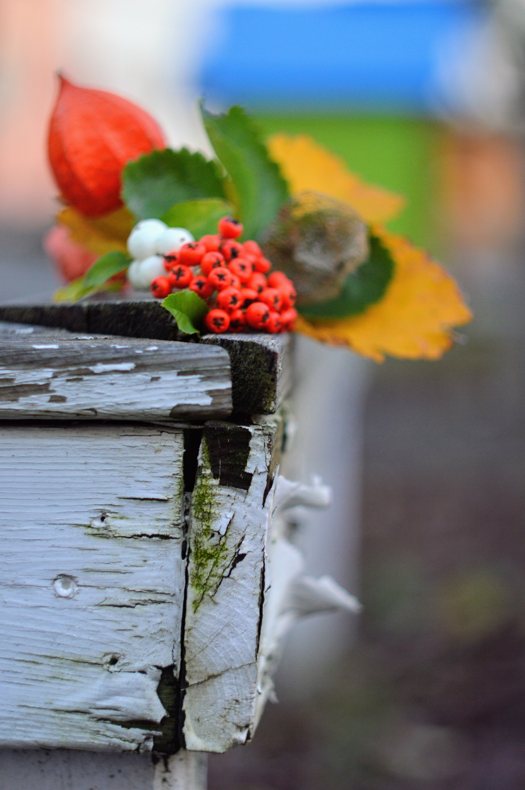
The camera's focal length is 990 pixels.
Width of the orange physalis lantern seen at (x=96, y=145) please. (Unit: cm)
Answer: Approximately 4.9 cm.
closest to cam between the wooden plank seen at (x=226, y=583) and the yellow autumn leaf seen at (x=401, y=309)?
Answer: The wooden plank.
How far would I have to move to get from the orange physalis lantern seen at (x=96, y=145) to the yellow autumn leaf seen at (x=401, y=309) in a straight line (cm)?
Answer: Approximately 14.6 cm.
